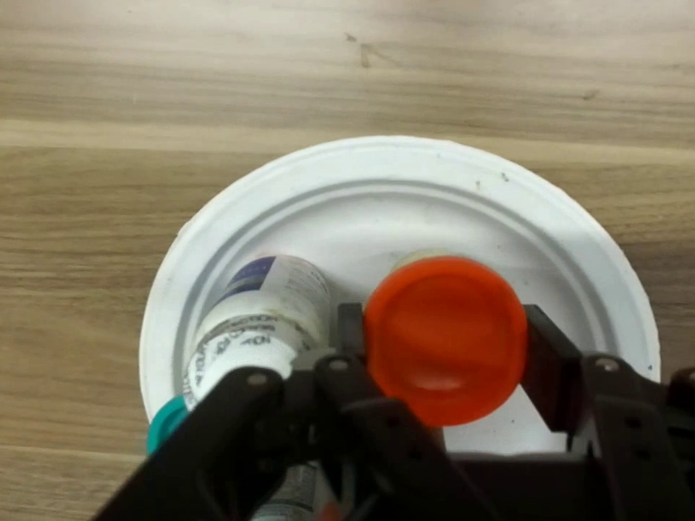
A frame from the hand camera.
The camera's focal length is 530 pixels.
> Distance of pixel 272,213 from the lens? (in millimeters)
214
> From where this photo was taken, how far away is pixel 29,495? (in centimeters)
28.1
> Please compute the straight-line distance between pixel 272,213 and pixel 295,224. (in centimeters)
1.3
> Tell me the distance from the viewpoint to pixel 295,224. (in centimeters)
22.2
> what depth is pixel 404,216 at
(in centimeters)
22.2
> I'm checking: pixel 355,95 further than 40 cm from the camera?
no
